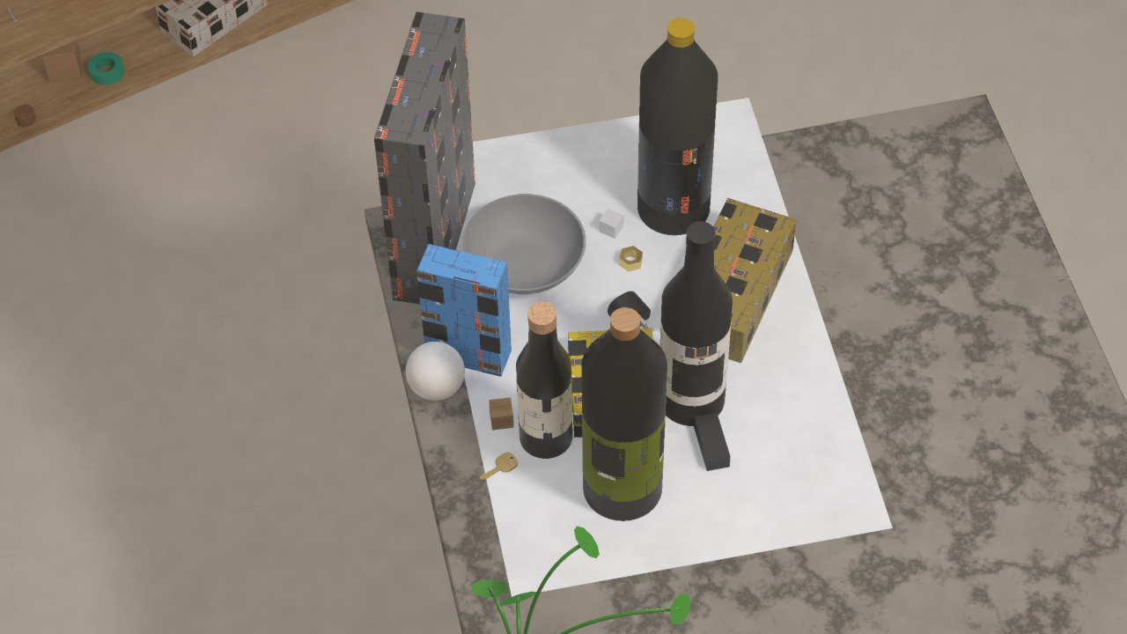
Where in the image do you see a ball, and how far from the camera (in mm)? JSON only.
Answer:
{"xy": [435, 371], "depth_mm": 2604}

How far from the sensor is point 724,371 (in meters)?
2.575

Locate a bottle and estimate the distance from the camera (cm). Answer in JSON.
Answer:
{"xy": [623, 420], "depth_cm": 239.7}

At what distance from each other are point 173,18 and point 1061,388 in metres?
1.855

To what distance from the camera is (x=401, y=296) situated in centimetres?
272.9

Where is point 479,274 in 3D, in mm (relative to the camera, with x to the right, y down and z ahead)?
(-92, -47, 2550)

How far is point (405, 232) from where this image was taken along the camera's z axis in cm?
262.8

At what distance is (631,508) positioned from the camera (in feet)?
8.319

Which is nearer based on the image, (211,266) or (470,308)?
(470,308)

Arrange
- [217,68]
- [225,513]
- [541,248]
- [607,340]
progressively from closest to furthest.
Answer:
1. [607,340]
2. [541,248]
3. [225,513]
4. [217,68]

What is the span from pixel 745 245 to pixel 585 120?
1.210 metres

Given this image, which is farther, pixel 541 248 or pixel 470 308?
pixel 541 248

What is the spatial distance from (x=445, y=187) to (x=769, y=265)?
384 millimetres

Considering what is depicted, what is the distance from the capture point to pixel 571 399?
100.64 inches

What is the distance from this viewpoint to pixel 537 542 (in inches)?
99.98

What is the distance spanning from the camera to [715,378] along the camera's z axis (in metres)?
2.566

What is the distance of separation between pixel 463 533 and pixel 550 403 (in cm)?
17.4

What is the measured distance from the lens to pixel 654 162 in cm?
269.8

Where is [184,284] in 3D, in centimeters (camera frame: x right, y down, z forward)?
(-59.7, -5.1, 368.1)
